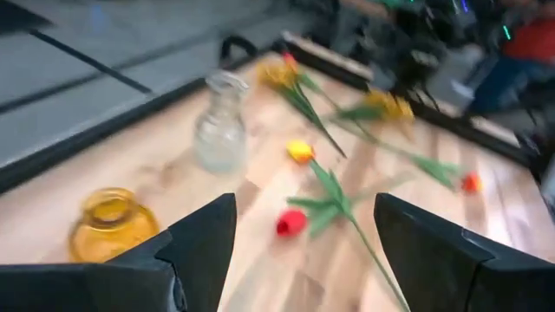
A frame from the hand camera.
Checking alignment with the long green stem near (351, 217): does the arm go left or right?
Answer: Easy: right.
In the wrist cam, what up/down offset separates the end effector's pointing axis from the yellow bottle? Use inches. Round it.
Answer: I'd say 2 inches down.
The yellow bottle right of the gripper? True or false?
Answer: False.
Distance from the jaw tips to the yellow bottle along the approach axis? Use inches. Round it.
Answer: Approx. 3 inches.
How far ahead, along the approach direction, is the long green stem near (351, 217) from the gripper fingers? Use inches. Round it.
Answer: I'd say 10 inches.
